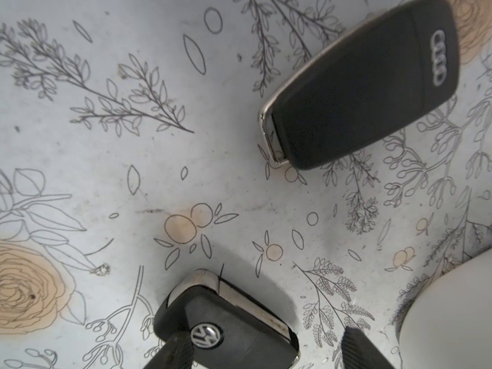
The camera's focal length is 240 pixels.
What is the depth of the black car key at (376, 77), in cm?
7.6
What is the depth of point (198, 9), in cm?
7.6
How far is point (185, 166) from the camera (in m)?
0.091
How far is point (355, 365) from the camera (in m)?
0.082
